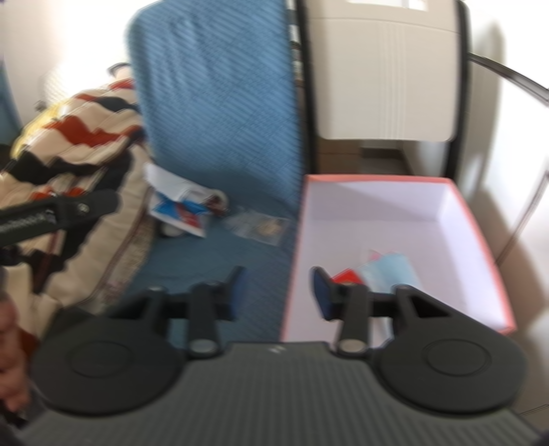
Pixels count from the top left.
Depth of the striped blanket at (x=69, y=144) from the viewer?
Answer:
roughly 21.6 in
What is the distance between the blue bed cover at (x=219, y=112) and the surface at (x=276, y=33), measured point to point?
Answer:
roughly 7.8 in
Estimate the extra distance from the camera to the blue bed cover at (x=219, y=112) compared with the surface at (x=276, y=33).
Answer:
roughly 4.6 in
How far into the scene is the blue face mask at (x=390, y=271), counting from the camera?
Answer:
roughly 15.8 in
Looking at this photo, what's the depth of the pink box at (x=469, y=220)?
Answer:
roughly 13.7 in
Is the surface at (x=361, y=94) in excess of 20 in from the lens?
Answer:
no
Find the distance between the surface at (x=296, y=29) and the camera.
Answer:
roughly 14.1 in
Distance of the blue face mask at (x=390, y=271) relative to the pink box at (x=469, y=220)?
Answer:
roughly 6.8 in
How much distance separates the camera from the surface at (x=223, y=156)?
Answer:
roughly 21.1 in
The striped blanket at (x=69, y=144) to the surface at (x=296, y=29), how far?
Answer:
roughly 27.6 in
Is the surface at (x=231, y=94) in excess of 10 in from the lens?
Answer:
yes
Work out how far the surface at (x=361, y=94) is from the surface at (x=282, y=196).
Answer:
roughly 10.9 in
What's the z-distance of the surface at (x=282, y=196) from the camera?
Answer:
roughly 22.4 in
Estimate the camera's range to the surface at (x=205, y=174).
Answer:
roughly 22.7 in
